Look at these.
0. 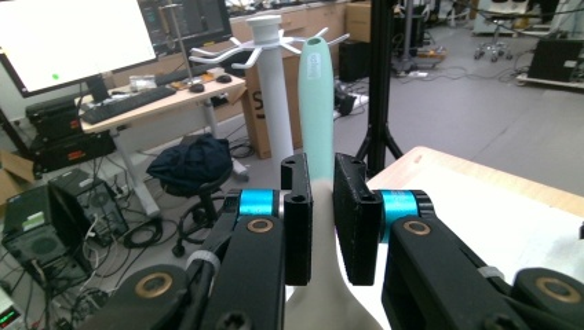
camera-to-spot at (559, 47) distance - 2.51 m
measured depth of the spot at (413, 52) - 3.92 m
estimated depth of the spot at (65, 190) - 1.41 m
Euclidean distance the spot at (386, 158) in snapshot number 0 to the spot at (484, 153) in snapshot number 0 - 0.64 m
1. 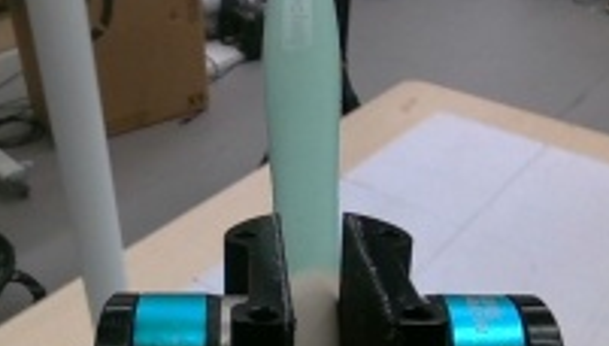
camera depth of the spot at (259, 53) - 2.65 m
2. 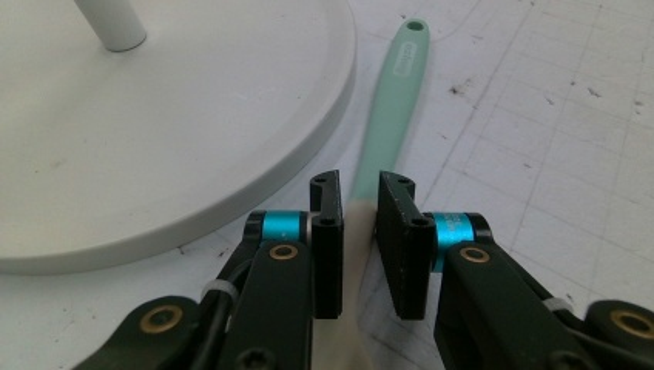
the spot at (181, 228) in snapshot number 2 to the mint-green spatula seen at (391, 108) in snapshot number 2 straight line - 0.09 m
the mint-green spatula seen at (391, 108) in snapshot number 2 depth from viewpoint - 0.13 m
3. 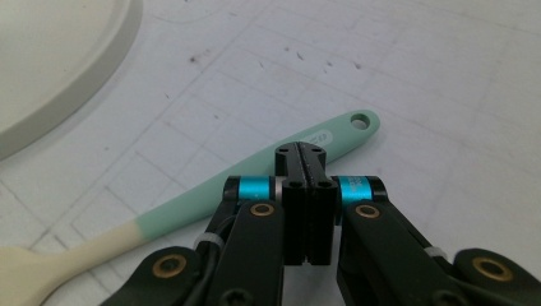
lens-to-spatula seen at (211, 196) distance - 0.10 m
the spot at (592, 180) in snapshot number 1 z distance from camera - 0.67 m
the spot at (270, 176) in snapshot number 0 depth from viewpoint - 1.96 m
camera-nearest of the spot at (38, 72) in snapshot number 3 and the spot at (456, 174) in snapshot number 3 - The spot at (456, 174) in snapshot number 3
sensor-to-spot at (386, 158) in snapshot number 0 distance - 1.93 m
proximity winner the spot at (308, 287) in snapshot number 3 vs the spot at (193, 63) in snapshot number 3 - The spot at (308, 287) in snapshot number 3
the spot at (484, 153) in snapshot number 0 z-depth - 1.93 m
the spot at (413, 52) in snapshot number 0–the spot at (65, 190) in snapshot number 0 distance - 4.01 m
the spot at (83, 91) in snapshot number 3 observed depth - 0.14 m
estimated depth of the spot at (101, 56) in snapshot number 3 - 0.15 m
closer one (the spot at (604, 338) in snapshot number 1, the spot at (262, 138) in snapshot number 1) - The spot at (604, 338) in snapshot number 1
